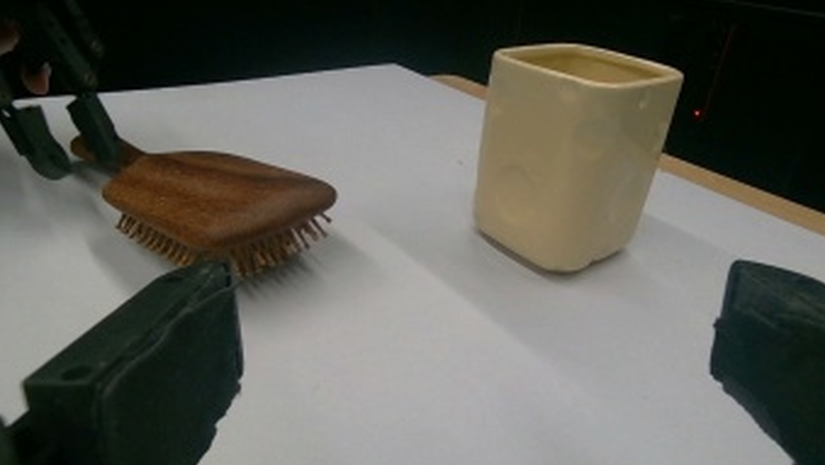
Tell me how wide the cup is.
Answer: 3.7 inches.
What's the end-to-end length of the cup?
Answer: 5.5 inches.
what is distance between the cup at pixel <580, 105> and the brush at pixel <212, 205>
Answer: 7.2 inches.
